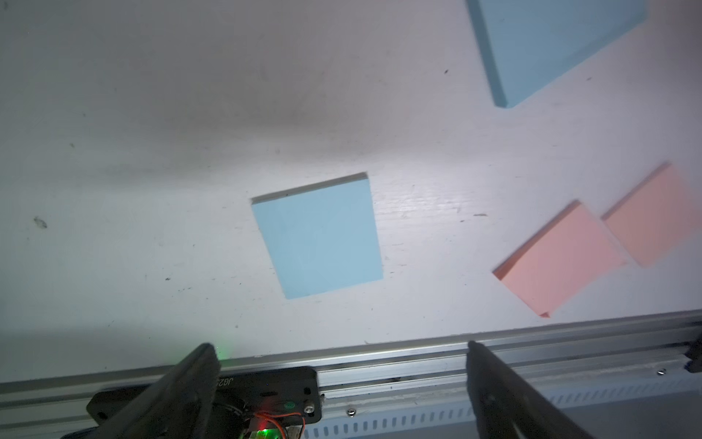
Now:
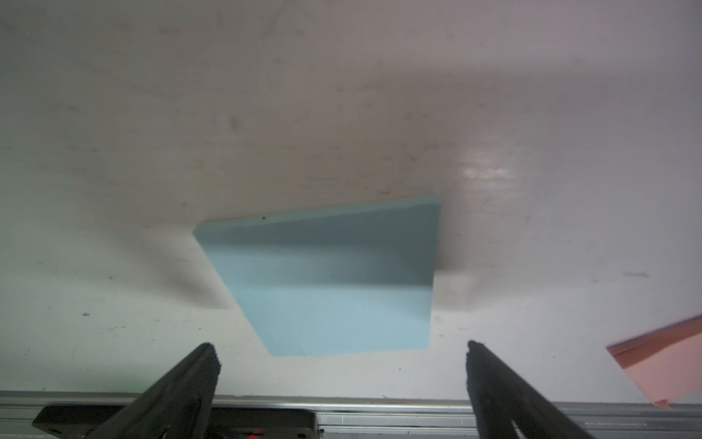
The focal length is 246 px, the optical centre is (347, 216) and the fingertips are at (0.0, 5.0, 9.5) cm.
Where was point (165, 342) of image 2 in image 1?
[214, 301]
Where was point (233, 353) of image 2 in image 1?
[259, 307]
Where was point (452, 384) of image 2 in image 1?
[410, 321]
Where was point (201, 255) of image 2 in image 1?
[251, 223]
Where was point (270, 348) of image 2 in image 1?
[286, 291]
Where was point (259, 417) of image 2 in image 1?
[273, 376]
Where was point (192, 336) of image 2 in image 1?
[233, 292]
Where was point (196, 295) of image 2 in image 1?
[243, 255]
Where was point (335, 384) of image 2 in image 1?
[330, 331]
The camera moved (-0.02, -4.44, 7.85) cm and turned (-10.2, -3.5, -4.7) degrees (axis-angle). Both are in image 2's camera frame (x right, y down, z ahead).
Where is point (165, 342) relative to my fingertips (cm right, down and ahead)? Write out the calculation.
Same point in image 1: (214, 301)
Lens distortion: small
With the camera's turn undone = (214, 301) rotated by (10.2, 3.5, 4.7) degrees = (233, 243)
Shift in y = 243 - 342 = -99 px
Pixels from centre = 243 - 216 = 27 px
Depth = (focal length * move down - pixels from centre * move ahead) / shift = (246 * (-4.44) - 27 * 7.85) / (-99) = (-1092.24 - 211.95) / (-99) = -1304.19 / (-99) = 13.2 cm
Right of the camera ~ -9.8 cm
Down from the camera ~ 6.3 cm
From the fingertips = (right, down, depth) - fingertips = (-9.8, 6.3, 13.2) - (0.0, 5.0, 9.5) = (-9.8, 1.3, 3.7) cm
Between the fingers? no
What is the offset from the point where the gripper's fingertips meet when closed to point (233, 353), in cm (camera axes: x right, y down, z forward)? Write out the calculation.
Same point in image 1: (259, 307)
Lens distortion: small
With the camera's turn undone = (259, 307) rotated by (10.2, 3.5, 4.7) degrees = (274, 252)
Shift in y = 252 - 353 = -101 px
Pixels from centre = 252 - 216 = 36 px
Depth = (focal length * move down - pixels from centre * move ahead) / shift = (246 * (-4.44) - 36 * 7.85) / (-101) = (-1092.24 - 282.6) / (-101) = -1374.84 / (-101) = 13.6 cm
Right of the camera ~ -6.3 cm
Down from the camera ~ 7.1 cm
From the fingertips = (right, down, depth) - fingertips = (-6.3, 7.1, 13.6) - (0.0, 5.0, 9.5) = (-6.3, 2.1, 4.1) cm
Between the fingers? no
